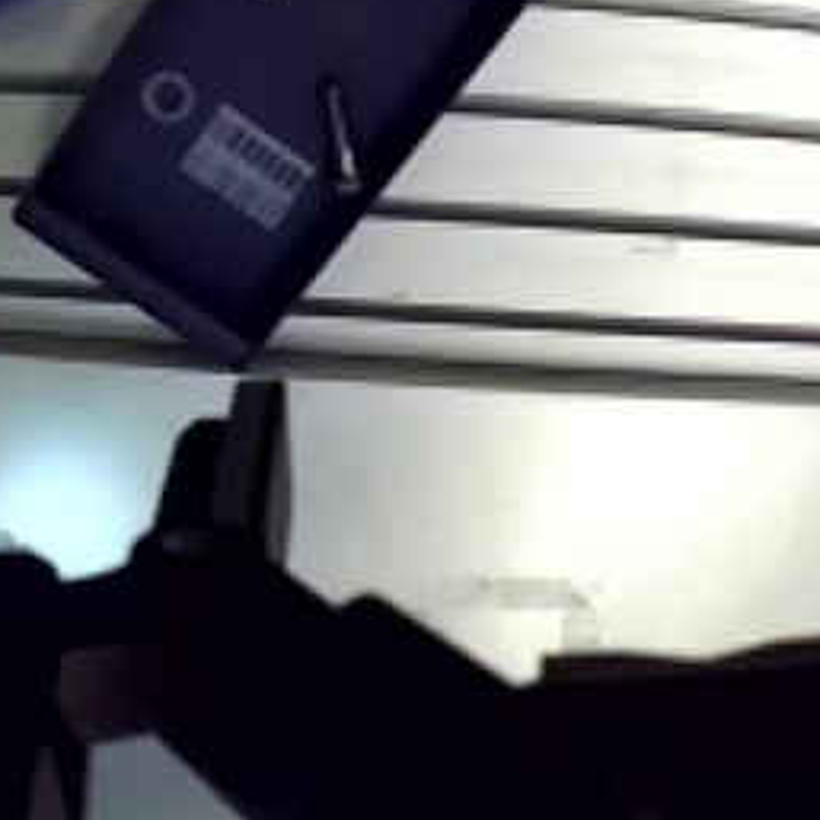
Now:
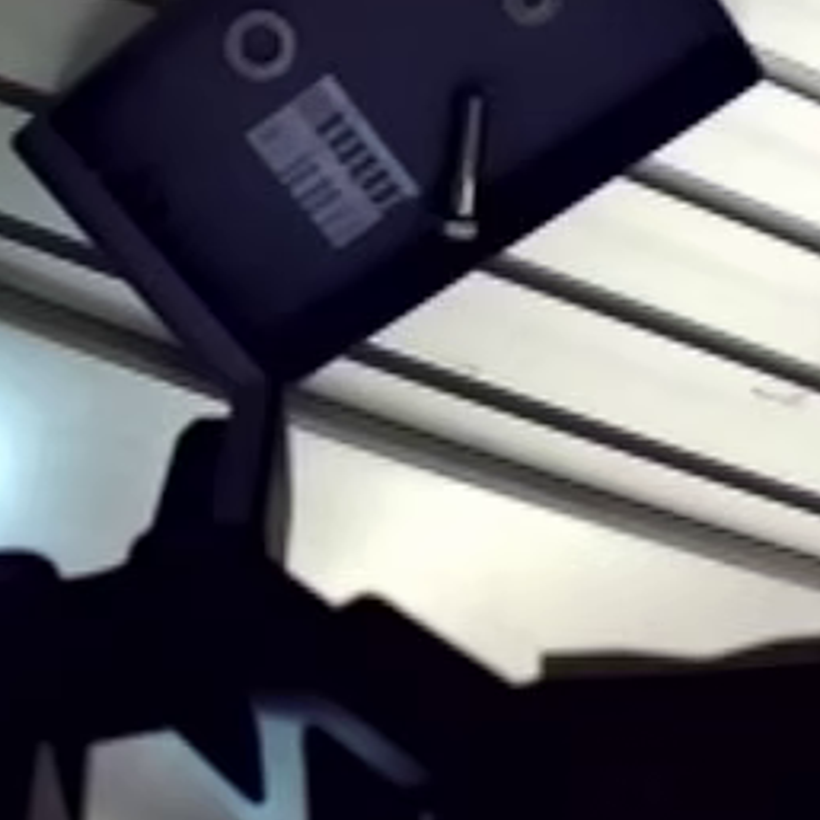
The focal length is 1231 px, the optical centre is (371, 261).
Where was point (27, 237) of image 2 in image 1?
[50, 291]
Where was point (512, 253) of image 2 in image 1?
[390, 195]
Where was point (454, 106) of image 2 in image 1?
[320, 99]
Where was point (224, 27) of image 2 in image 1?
[139, 91]
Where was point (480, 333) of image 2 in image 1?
[394, 265]
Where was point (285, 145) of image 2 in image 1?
[210, 164]
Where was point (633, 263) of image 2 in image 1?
[493, 176]
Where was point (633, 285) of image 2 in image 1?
[503, 194]
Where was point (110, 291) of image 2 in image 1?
[123, 314]
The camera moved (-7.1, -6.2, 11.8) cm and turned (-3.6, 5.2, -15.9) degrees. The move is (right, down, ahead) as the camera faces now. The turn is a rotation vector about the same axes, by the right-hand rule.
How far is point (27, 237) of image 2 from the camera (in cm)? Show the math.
Match in image 1: (50, 291)
Lens distortion: too large to triangulate
Estimated depth ≈ 44.0 cm
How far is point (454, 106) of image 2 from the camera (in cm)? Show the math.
Match in image 1: (320, 99)
Lens distortion: small
With the camera's turn undone = (320, 99) rotated by (3.6, -5.2, 15.9) degrees = (266, -4)
Shift in x = 266 − 454 = -188 px
Pixels from centre = 266 − 371 = -105 px
Depth = (focal length × move right − pixels from centre × move ahead) ÷ shift = (1231 × (-7.1) − (-105) × 11.8) ÷ (-188) = (-8740.1 − (-1239)) ÷ (-188) = -7501.1 ÷ (-188) = 39.9 cm
